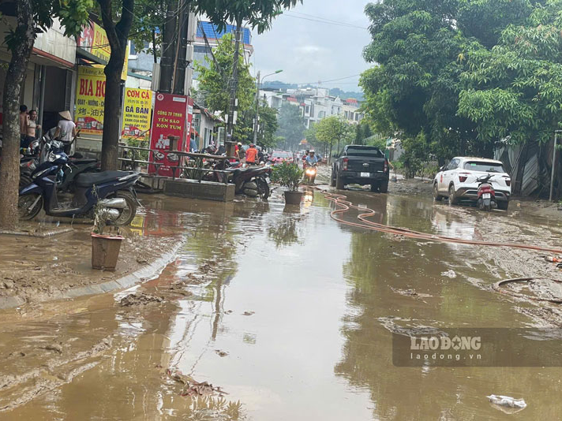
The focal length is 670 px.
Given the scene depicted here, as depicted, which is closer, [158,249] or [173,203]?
[158,249]

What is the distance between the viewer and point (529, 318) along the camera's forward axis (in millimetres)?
7018

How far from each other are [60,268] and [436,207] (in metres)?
16.4

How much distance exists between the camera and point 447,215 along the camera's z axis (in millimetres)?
19149

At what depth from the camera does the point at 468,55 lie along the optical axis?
1159 inches

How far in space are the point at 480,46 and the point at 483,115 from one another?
4282 mm

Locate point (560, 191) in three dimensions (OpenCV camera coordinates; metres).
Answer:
(11.19, -0.78, 26.85)

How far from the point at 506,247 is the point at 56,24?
1286 centimetres

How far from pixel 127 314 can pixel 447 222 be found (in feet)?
39.8

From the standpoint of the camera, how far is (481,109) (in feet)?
87.8

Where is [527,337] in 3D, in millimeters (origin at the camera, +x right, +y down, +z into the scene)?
(2314, 1189, 6282)

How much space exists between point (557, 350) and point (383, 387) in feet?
6.74

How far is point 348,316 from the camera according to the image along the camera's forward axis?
668 cm

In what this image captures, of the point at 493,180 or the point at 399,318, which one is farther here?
the point at 493,180

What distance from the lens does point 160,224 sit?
1253cm

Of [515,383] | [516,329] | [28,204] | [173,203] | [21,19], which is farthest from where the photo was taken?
[173,203]

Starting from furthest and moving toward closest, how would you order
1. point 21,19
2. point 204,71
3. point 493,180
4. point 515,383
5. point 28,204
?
point 204,71 → point 493,180 → point 28,204 → point 21,19 → point 515,383

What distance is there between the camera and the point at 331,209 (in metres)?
19.0

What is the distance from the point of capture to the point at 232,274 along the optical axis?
8396 millimetres

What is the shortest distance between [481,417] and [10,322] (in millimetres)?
3827

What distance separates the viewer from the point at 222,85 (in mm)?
49631

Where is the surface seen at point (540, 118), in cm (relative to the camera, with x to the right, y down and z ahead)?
(1047, -371, 2704)

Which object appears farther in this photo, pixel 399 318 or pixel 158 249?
pixel 158 249
